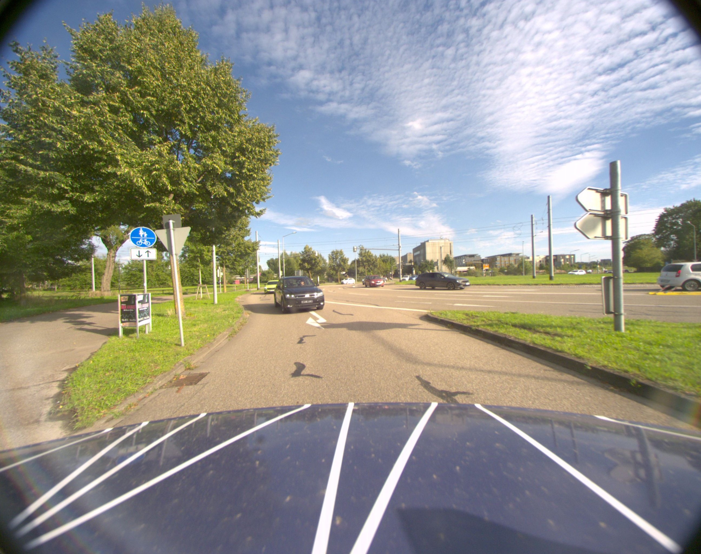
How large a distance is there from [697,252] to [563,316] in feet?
282

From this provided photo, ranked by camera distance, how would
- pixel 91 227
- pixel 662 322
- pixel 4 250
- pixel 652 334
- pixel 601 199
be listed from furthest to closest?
pixel 4 250 → pixel 91 227 → pixel 662 322 → pixel 652 334 → pixel 601 199

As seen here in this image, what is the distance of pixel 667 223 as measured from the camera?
229 feet

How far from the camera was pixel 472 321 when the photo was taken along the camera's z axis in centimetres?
725

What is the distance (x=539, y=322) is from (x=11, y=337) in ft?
52.0

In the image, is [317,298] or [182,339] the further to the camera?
[317,298]

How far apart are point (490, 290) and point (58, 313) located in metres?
26.4

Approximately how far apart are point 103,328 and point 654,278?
2575cm

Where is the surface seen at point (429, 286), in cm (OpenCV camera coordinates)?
(661, 56, 2085)

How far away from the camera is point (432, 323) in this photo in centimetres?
767

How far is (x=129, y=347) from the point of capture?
6.32 metres

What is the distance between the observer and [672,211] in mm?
69347

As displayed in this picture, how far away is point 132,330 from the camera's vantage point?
660 centimetres

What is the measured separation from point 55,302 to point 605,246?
27.8 metres

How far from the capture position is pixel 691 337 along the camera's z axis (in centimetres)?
488

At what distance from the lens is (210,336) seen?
700 centimetres

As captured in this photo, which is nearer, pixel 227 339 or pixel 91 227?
pixel 227 339

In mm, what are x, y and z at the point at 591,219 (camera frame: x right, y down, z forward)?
(4525, -1134, 4653)

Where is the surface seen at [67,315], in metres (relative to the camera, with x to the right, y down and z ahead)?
(-14.40, 1.82, 12.45)

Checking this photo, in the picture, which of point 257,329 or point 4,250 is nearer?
point 257,329

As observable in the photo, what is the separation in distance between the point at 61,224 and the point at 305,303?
26.2ft

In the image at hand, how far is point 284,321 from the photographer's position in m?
9.69

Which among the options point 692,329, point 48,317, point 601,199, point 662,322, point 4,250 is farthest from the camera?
point 4,250
